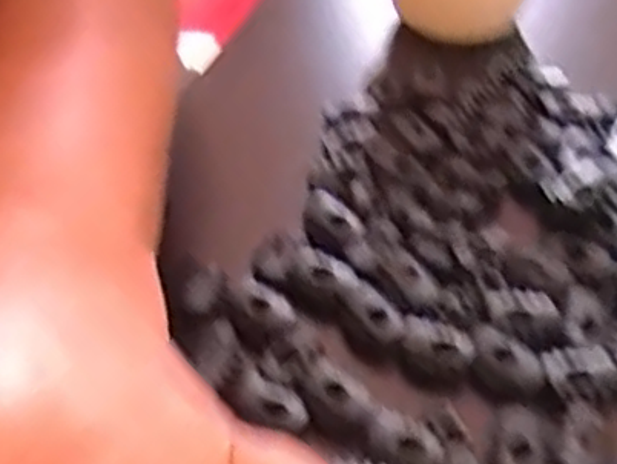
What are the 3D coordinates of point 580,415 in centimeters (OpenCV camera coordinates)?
(7.8, 5.2, 26.5)

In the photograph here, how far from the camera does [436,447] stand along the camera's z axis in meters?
0.26

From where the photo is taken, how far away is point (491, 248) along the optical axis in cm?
31.2

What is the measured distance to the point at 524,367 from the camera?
278mm

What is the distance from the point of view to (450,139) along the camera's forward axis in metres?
0.35

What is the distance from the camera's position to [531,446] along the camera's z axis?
0.847 ft

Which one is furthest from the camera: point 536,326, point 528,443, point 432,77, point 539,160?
point 432,77

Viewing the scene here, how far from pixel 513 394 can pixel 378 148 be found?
115 mm

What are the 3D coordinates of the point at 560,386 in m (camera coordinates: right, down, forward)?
(0.074, 0.045, 0.272)

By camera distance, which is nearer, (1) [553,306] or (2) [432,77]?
(1) [553,306]

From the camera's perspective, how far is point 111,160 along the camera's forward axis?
0.26 meters

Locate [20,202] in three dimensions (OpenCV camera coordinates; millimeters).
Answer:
(-68, -7, 232)

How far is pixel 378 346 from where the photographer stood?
0.946 feet

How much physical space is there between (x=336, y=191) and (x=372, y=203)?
0.01 meters

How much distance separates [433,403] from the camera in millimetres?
274

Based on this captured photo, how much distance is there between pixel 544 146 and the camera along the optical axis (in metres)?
0.34

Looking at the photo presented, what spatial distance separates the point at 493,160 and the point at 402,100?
0.155ft

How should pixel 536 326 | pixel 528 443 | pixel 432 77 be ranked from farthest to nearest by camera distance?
pixel 432 77 > pixel 536 326 > pixel 528 443

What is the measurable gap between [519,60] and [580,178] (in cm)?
8.1

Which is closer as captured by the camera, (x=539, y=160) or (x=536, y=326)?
(x=536, y=326)

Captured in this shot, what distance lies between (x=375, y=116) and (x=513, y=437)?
0.15 m

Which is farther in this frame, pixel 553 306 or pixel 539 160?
pixel 539 160

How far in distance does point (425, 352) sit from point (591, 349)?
0.164ft
